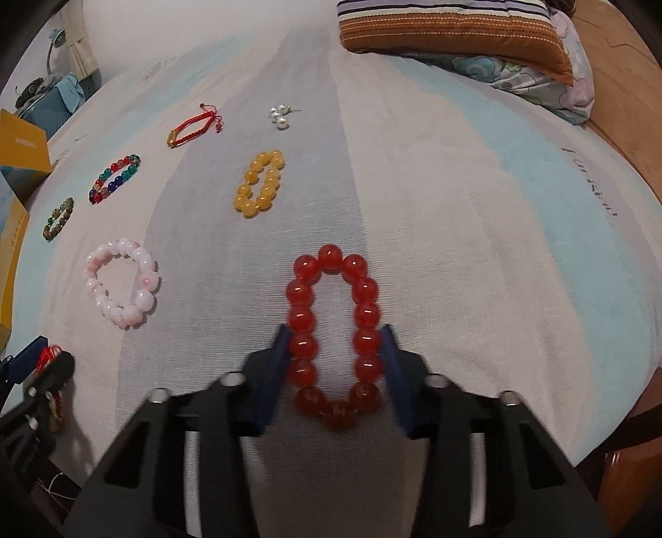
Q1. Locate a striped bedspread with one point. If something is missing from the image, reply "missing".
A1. (475, 215)

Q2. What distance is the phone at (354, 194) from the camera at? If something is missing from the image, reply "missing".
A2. missing

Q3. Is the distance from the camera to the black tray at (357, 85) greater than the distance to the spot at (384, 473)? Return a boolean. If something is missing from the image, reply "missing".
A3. missing

